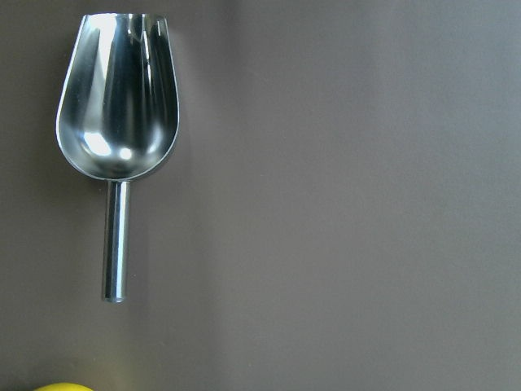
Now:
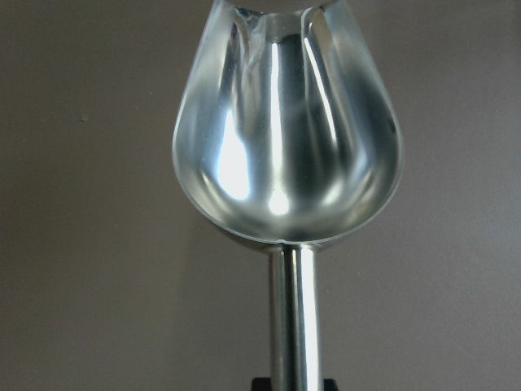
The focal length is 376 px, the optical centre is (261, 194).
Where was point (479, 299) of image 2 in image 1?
[206, 196]
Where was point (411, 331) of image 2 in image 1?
[155, 232]
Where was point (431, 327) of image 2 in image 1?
[171, 226]
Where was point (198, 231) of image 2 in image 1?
out of view
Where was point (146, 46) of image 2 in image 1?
out of view
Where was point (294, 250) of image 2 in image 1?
moved
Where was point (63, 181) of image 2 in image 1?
out of view
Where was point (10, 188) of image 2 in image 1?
out of view
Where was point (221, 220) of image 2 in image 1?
moved
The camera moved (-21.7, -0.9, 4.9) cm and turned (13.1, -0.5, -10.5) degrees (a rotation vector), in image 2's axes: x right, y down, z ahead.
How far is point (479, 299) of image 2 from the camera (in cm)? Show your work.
Match in image 1: (206, 196)
Lens distortion: small
Without the rotation = (206, 196) rotated by (-13.1, 0.5, 10.5) degrees = (201, 273)
Shift in x = 201 - 479 = -278 px
Pixels from centre = 201 - 261 = -60 px
Depth = (focal length · move right - pixels from centre · move ahead) / shift = (376 · (-21.7) - (-60) · 4.9) / (-278) = (-8159.2 - (-294)) / (-278) = -7865.2 / (-278) = 28.3 cm
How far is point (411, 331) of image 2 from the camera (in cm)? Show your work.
Match in image 1: (155, 232)
Lens distortion: small
Without the rotation = (155, 232) rotated by (-13.1, 0.5, 10.5) degrees = (140, 301)
Shift in x = 140 - 411 = -271 px
Pixels from centre = 140 - 261 = -121 px
Depth = (focal length · move right - pixels from centre · move ahead) / shift = (376 · (-21.7) - (-121) · 4.9) / (-271) = (-8159.2 - (-592.9)) / (-271) = -7566.3 / (-271) = 27.9 cm
